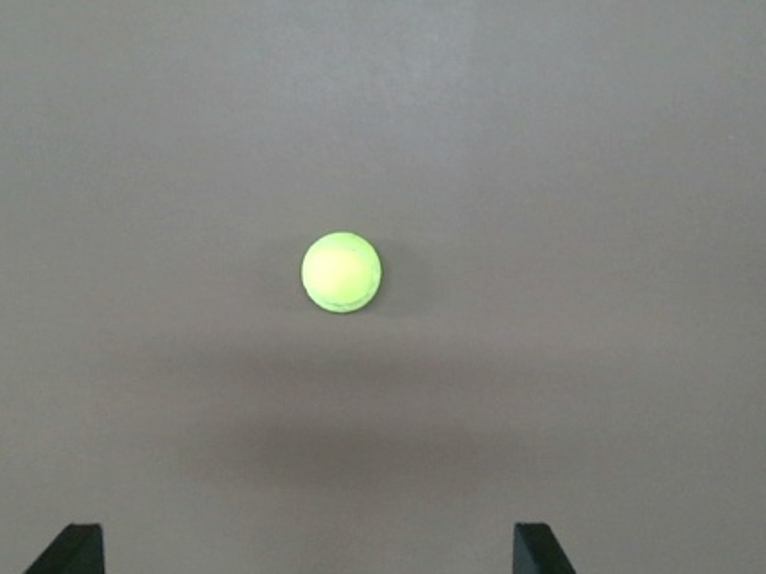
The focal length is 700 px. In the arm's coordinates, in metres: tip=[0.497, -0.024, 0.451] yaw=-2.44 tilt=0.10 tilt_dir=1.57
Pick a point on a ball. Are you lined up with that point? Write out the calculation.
Ball: pixel (341, 273)
Going straight down, the gripper lands at: (375, 267)
Error right in the image ≈ -0.027 m
Error up in the image ≈ -0.003 m
Image right, in the arm's axes = (cos(yaw), sin(yaw)) = (cos(-2.44), sin(-2.44)) = (-0.764, -0.645)
Image up, in the arm's axes = (-sin(yaw), cos(yaw)) = (0.645, -0.764)
Move = error right * image right + error up * image up = -0.027 * (-0.764, -0.645) + (-0.003) * (0.645, -0.764) = (0.019, 0.020) m
Target = tip + move = (0.497, -0.024) + (0.019, 0.020) = (0.516, -0.004) m
Length of the move = sqrt(0.019^2 + 0.020^2) = 0.028 m
Lined up (within 0.02 m)? 0.028 >= 0.02, so no
